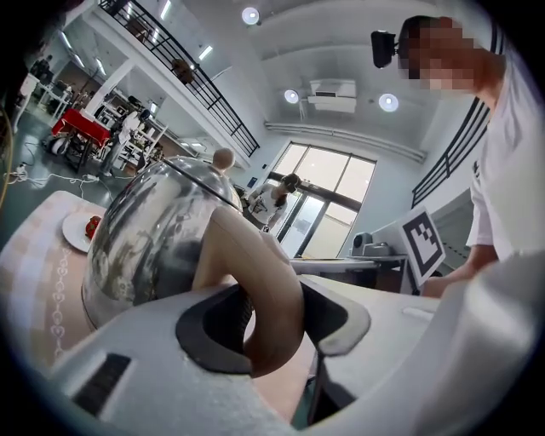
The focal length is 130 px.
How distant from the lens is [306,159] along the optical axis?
4.551 meters

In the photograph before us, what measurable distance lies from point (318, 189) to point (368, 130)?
278.9 cm

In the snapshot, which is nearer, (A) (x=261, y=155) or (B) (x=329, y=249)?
(B) (x=329, y=249)

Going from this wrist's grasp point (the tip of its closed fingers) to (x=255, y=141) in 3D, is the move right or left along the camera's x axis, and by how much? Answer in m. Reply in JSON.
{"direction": "left", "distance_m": 0.769}

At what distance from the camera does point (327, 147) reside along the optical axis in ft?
13.946

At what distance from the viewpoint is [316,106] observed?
11.381ft

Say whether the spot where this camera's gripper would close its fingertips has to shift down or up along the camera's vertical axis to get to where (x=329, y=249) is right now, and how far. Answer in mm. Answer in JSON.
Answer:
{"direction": "down", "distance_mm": 902}

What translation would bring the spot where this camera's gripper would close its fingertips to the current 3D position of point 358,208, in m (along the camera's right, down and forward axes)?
(2.453, -0.278, 3.193)

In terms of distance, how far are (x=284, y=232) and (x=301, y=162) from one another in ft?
8.961

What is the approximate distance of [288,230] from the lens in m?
4.055

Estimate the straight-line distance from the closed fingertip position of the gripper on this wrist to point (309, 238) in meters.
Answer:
3.805

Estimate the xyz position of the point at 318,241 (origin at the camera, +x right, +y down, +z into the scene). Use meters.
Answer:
(1.304, 0.742, 3.598)

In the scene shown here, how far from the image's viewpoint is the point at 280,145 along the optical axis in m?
4.956

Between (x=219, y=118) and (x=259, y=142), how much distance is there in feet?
7.097

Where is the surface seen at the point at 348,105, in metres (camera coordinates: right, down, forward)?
(2.277, -3.358, 2.831)

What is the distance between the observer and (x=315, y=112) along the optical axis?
13.706 ft

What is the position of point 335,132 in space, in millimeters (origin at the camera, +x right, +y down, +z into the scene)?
(2136, -2899, 3746)

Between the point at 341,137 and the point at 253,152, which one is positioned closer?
the point at 341,137

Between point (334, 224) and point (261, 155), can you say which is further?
point (261, 155)

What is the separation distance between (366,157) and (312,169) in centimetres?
192.0

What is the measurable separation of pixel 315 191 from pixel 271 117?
402.7cm

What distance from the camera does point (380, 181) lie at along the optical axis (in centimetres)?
308.5

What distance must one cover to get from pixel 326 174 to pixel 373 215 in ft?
6.433

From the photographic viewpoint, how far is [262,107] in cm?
442.5

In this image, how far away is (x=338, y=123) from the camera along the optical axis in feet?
12.699
